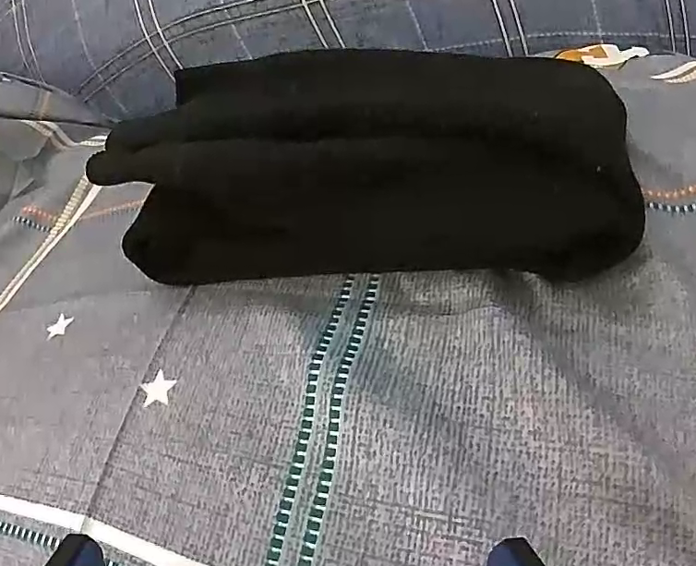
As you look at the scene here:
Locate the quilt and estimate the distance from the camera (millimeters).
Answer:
(488, 490), 153 millimeters

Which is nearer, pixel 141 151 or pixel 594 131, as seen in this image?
pixel 594 131

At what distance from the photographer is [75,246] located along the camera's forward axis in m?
0.331

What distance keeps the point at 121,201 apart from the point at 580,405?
0.311 m

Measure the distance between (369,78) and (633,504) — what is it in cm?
17.3

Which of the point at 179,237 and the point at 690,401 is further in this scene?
the point at 179,237

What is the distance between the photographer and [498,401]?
0.172 m

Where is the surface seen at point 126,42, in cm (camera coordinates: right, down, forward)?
(-21.4, -25.3, 51.1)

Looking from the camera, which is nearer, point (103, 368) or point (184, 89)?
point (103, 368)

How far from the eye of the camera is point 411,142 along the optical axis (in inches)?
7.25

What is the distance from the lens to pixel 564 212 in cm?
17.6

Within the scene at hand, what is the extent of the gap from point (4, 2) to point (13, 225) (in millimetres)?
364

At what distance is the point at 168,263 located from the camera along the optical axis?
24.4 centimetres

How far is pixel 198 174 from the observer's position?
0.656ft

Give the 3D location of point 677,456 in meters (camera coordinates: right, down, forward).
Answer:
(0.100, 0.047, 0.144)

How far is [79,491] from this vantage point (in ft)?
0.611

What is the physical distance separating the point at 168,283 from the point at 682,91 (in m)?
0.344

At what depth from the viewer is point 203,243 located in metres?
0.232
